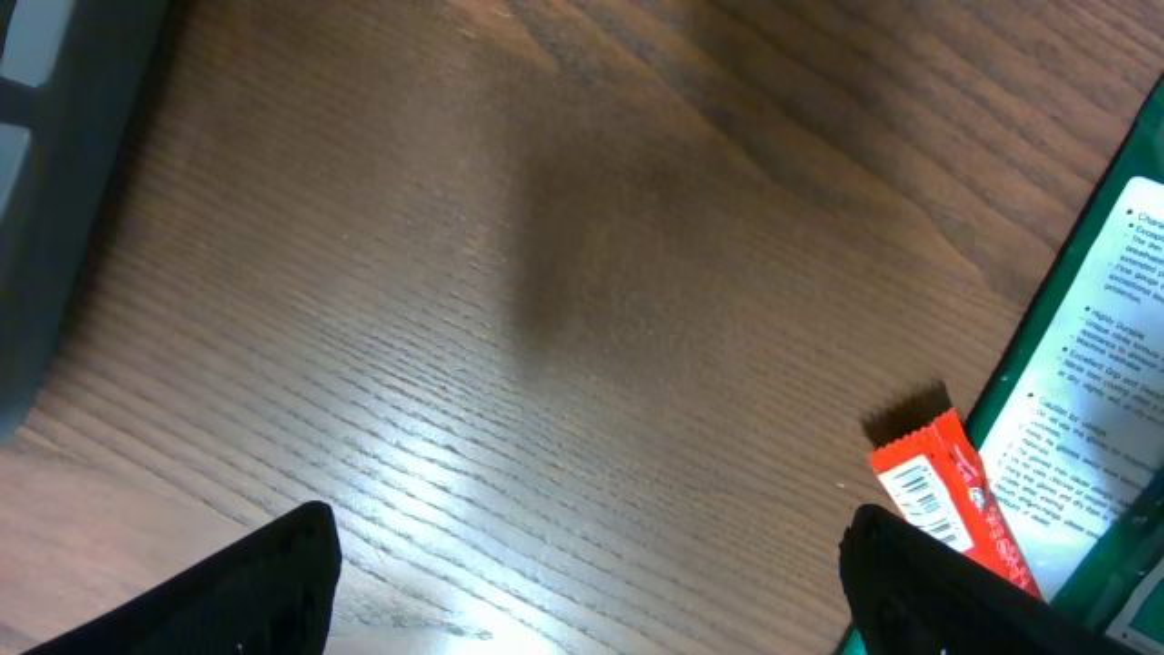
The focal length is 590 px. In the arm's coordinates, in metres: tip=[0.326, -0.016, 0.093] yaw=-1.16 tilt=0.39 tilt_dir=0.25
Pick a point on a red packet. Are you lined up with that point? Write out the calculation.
Red packet: pixel (928, 464)
Spot straight below the gripper: (563, 406)
Gap right in the picture: about 0.116 m
Gap up in the picture: about -0.016 m
Picture right, in the arm's axes = (cos(yaw), sin(yaw)) = (cos(-1.16), sin(-1.16)) = (0.399, -0.917)
Picture up, in the arm's axes = (-sin(yaw), cos(yaw)) = (0.917, 0.399)
Move = gap right * picture right + gap up * picture up = 0.116 * (0.399, -0.917) + (-0.016) * (0.917, 0.399) = (0.032, -0.113) m
Target = tip + move = (0.326, -0.016) + (0.032, -0.113) = (0.358, -0.129) m
Distance to move = sqrt(0.032^2 + (-0.113)^2) = 0.117 m
Lined up (within 0.02 m)? 0.117 >= 0.02, so no
